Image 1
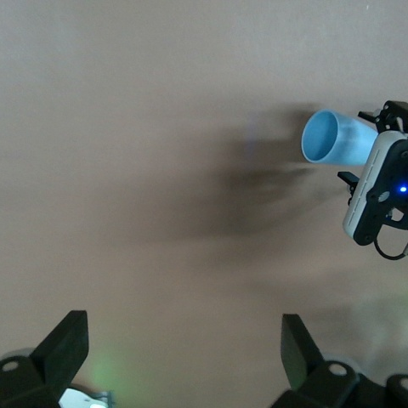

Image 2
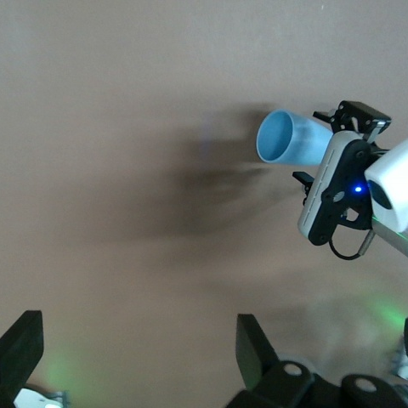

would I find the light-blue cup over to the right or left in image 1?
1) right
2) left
1) right
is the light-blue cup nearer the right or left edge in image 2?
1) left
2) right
2) right
